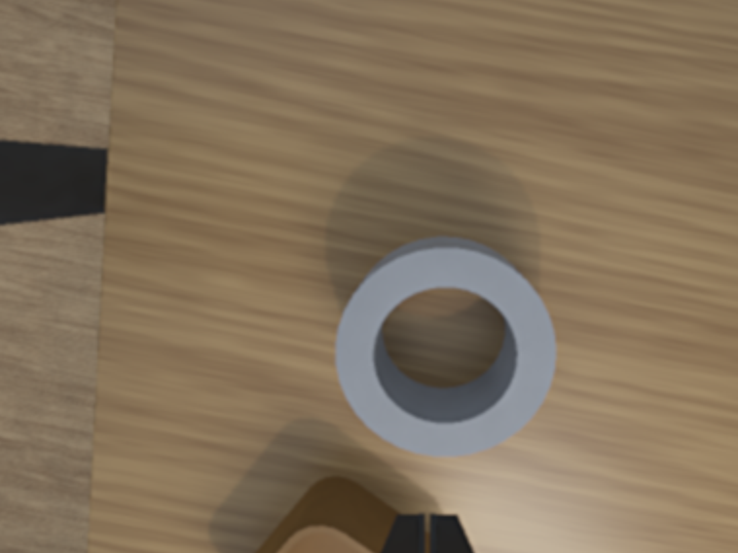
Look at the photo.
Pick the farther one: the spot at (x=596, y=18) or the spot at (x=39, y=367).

The spot at (x=39, y=367) is more distant.

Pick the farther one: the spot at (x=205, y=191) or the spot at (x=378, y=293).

The spot at (x=205, y=191) is more distant.

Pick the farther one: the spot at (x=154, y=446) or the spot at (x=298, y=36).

The spot at (x=154, y=446) is more distant.

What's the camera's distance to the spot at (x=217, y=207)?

I'd estimate 31.7 centimetres.

